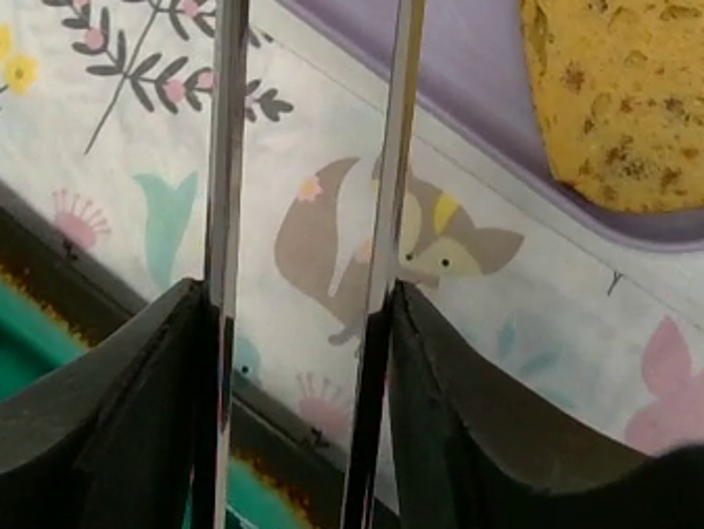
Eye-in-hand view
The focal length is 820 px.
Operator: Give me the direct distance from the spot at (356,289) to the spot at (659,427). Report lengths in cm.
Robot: 9.6 cm
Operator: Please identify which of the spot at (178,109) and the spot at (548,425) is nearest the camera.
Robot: the spot at (548,425)
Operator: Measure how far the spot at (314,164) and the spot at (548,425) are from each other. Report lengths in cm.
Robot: 17.6 cm
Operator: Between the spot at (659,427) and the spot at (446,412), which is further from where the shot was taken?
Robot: the spot at (659,427)
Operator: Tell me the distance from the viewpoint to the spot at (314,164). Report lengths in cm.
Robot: 25.2 cm
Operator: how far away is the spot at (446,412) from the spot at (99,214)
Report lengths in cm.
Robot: 21.4 cm
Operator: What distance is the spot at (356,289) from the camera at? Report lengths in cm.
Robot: 25.5 cm
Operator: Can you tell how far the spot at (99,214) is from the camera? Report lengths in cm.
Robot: 27.7 cm
